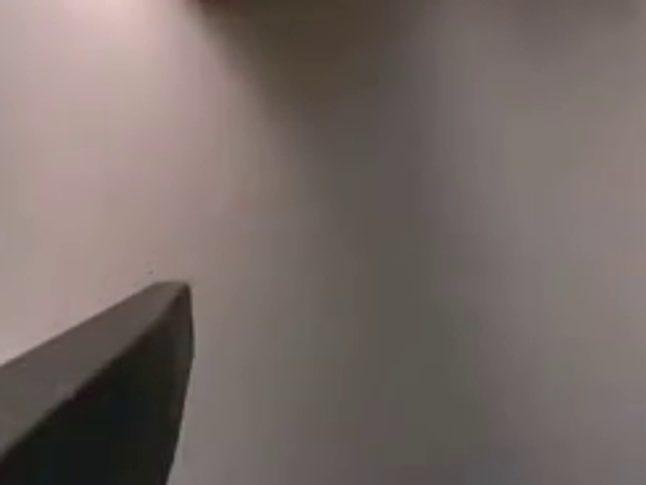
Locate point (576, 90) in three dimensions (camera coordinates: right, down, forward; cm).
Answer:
(9.9, -6.0, 32.6)

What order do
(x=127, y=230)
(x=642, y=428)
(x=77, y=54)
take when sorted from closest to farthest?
(x=642, y=428) → (x=127, y=230) → (x=77, y=54)

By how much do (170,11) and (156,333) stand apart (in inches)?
15.83

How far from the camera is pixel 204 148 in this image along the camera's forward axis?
0.409 meters

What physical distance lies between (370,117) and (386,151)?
0.069ft

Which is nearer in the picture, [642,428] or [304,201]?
[642,428]

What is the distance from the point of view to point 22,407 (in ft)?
0.241

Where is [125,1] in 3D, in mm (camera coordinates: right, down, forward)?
(-114, -140, 490)

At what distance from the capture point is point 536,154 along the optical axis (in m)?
0.324

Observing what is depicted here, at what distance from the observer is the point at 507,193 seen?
0.323 metres

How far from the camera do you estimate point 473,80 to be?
352mm

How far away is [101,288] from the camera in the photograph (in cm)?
40.5

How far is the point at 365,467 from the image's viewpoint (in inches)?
12.11

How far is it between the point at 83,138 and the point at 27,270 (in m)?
0.075

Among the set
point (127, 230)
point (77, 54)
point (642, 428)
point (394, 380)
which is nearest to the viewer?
point (642, 428)

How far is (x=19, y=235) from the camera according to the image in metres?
0.447

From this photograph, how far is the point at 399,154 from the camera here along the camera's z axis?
1.164 ft

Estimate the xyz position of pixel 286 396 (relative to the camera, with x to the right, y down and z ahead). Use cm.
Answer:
(-1.4, 5.8, 33.4)

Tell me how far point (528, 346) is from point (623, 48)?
0.407 ft

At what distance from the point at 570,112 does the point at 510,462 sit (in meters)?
0.133

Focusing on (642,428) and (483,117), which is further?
(483,117)

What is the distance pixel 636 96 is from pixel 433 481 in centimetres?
15.9
